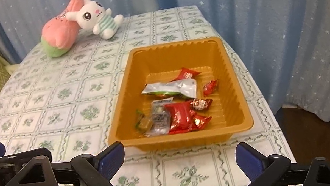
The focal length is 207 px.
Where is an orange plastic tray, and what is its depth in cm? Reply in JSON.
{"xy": [137, 81], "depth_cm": 43.5}
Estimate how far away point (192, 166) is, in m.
0.314
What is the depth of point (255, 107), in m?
0.379
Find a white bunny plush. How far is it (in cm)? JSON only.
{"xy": [95, 18], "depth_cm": 62.7}
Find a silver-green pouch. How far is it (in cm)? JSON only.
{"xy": [172, 88], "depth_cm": 41.6}
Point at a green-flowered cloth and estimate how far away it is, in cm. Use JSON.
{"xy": [51, 98], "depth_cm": 48.8}
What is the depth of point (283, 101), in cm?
125.1
